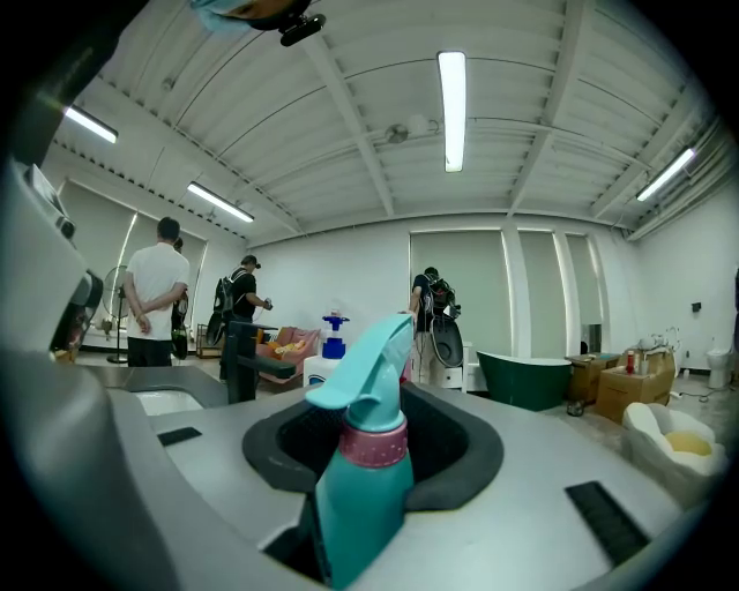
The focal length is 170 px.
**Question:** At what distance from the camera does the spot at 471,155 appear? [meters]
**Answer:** 1.625 meters.

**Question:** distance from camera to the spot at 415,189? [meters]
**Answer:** 2.372 meters.

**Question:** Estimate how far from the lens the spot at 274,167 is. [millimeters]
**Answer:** 1910 millimeters.

